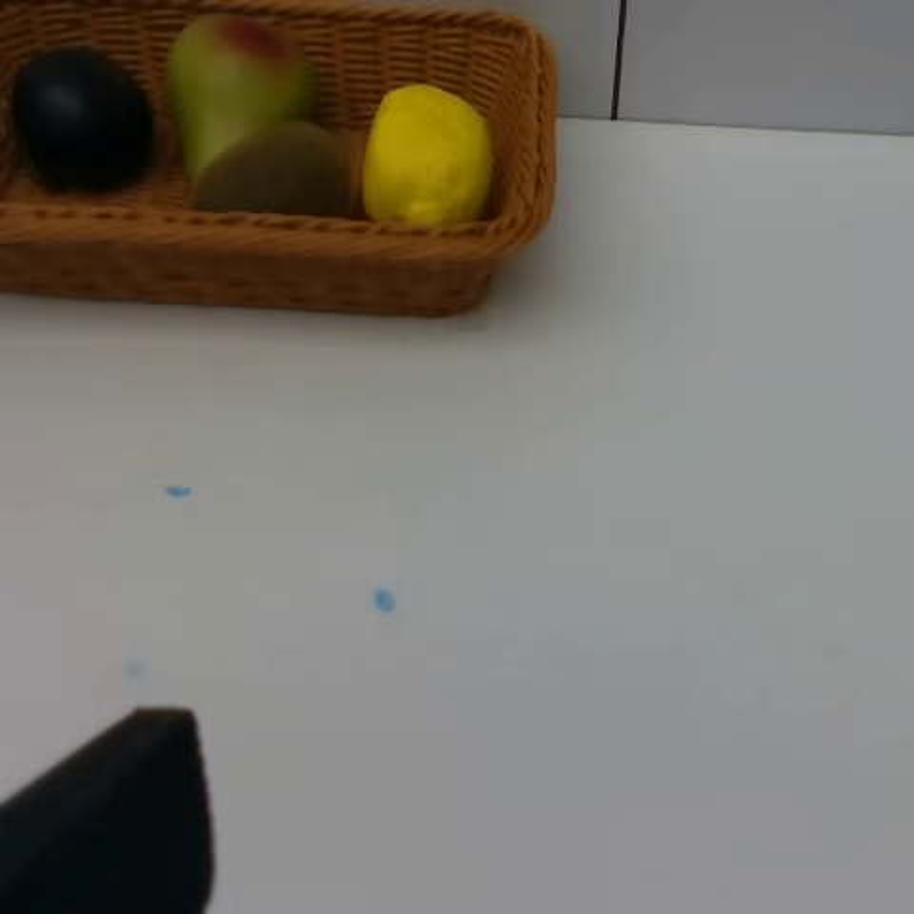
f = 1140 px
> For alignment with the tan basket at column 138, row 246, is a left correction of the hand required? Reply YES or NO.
YES
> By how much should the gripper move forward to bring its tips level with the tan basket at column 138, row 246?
374 millimetres
